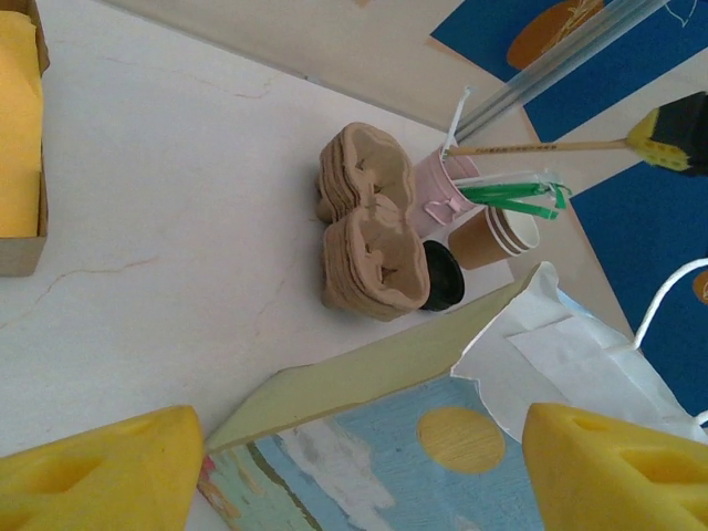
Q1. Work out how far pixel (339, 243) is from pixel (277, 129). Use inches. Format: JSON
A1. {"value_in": 7.7}

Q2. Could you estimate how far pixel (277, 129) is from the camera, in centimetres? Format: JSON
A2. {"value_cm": 53.0}

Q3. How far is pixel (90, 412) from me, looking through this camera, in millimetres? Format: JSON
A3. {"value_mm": 285}

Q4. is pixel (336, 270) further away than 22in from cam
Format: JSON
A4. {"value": false}

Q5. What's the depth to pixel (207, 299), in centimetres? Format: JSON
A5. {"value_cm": 37.6}

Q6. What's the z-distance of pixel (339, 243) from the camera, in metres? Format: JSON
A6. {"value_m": 0.423}

